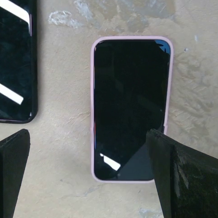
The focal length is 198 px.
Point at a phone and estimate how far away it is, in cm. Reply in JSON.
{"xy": [130, 100], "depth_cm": 19.0}
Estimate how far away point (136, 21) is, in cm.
18.0
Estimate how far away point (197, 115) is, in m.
0.20
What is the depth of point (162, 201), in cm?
11.9
